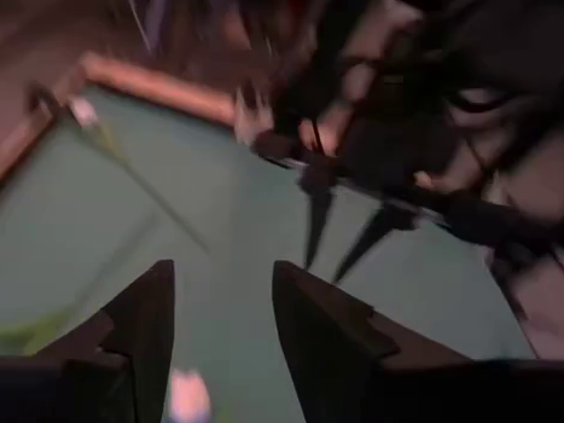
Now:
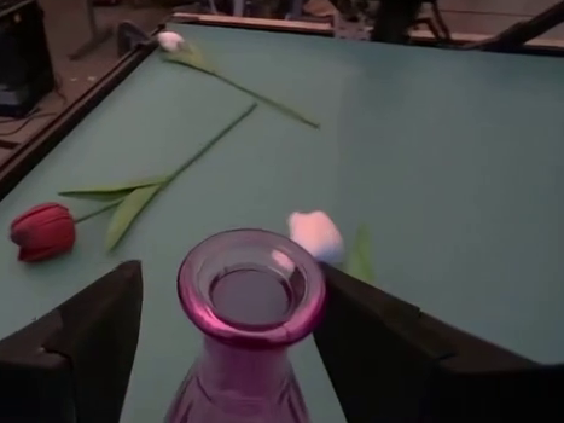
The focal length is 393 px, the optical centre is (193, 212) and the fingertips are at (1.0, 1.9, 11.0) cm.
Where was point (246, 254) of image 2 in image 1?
out of view
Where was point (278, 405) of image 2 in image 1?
out of view
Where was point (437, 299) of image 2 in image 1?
out of view
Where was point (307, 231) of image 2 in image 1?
[184, 398]
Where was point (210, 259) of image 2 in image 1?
out of view
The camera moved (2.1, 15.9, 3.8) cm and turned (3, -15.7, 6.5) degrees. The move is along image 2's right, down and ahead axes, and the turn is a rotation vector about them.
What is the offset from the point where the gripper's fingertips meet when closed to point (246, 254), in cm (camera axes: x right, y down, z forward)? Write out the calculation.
Match in image 1: out of view, so can't triangulate
Depth ≈ 9.8 cm
Right of the camera = (x - centre x) × depth / focal length = (246 - 193) × 9.8 / 393 = 1.3 cm
Down from the camera = (y - centre y) × depth / focal length = (254 - 212) × 9.8 / 393 = 1.0 cm
From the fingertips = (right, down, depth) - fingertips = (1.3, 1.0, 9.8) - (1.0, 1.9, 11.0) = (0.3, -0.9, -1.2) cm
Would the fingertips close on that exact spot? maybe
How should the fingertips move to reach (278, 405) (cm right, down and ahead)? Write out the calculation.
Match in image 1: out of view, so can't triangulate
Depth ≈ 10.1 cm
Right of the camera = (x - centre x) × depth / focal length = (278 - 193) × 10.1 / 393 = 2.2 cm
Down from the camera = (y - centre y) × depth / focal length = (405 - 212) × 10.1 / 393 = 5.0 cm
From the fingertips = (right, down, depth) - fingertips = (2.2, 5.0, 10.1) - (1.0, 1.9, 11.0) = (1.2, 3.1, -0.9) cm
Would the fingertips close on that exact spot? no
